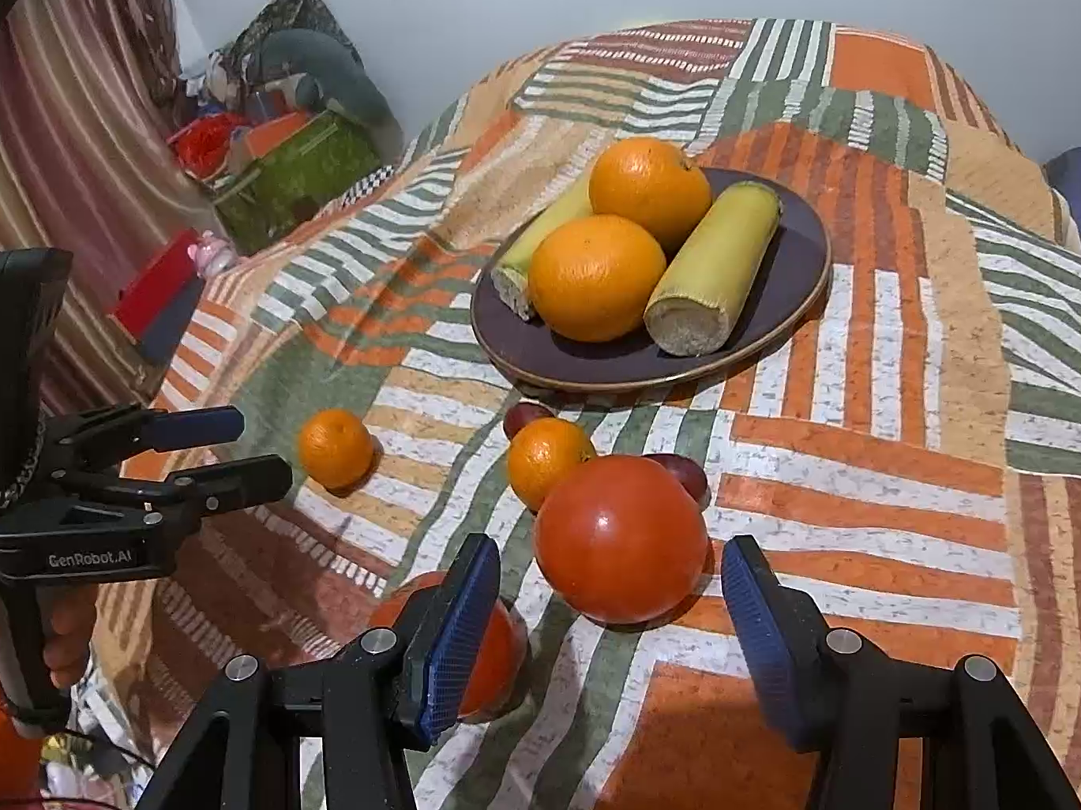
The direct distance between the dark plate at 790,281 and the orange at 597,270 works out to 9 centimetres.
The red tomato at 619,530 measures 5 centimetres across.
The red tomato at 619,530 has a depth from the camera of 13 centimetres.
